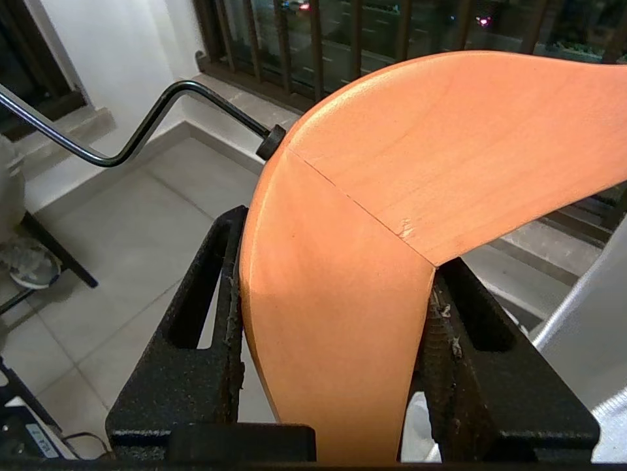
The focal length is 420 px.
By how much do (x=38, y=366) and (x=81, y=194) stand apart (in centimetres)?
65.7

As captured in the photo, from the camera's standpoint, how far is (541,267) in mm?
892

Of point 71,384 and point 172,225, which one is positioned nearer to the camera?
point 71,384

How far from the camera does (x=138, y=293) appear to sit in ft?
4.108

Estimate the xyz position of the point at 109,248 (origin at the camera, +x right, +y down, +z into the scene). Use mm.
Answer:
(-688, 45, 1380)

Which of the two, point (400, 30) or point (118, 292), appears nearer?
point (400, 30)

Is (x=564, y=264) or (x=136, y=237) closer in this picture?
(x=564, y=264)

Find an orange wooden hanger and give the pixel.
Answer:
(432, 143)

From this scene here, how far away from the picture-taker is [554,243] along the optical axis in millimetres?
890

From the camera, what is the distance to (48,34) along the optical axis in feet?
4.136

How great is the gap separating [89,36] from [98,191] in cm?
54.2

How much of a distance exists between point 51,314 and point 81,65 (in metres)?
0.804

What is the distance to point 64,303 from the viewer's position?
1.255 m

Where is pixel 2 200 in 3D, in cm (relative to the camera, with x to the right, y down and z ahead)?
(-61.8, -6.9, 79.9)

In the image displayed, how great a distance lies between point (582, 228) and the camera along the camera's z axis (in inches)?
34.44

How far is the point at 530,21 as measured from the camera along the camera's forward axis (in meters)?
0.743

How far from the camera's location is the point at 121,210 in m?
1.499

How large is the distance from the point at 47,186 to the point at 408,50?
125.2cm
